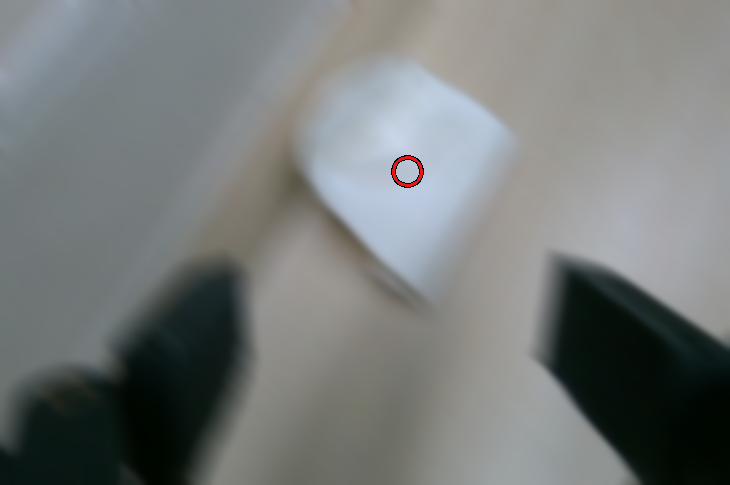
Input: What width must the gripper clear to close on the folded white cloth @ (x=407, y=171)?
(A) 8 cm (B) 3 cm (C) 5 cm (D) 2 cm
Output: A
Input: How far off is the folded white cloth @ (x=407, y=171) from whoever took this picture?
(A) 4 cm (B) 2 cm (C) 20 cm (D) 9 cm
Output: C
